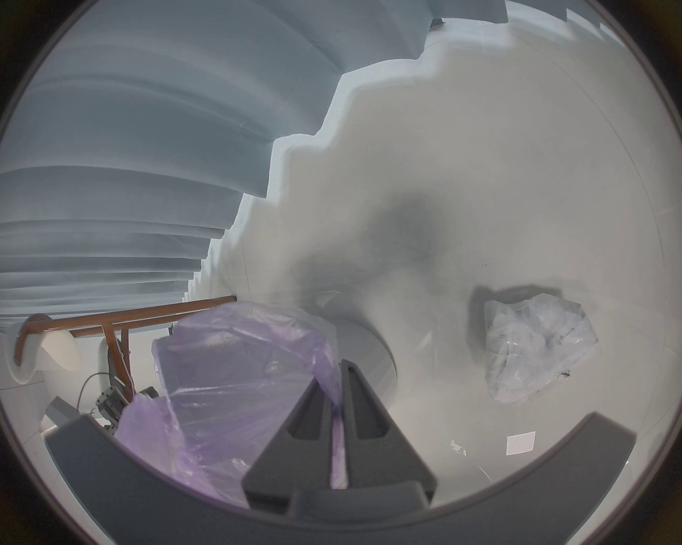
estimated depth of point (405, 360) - 9.2 inches
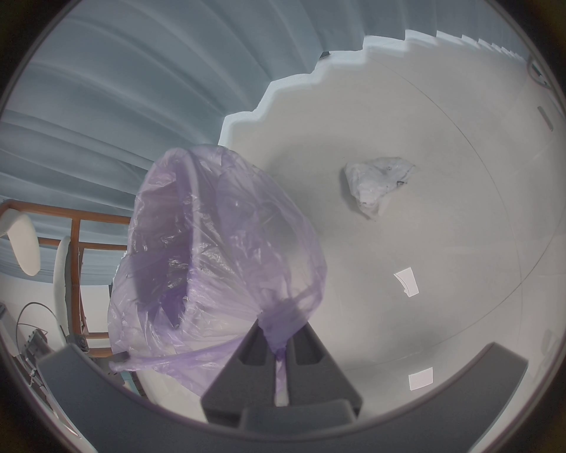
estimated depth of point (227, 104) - 15.9 inches
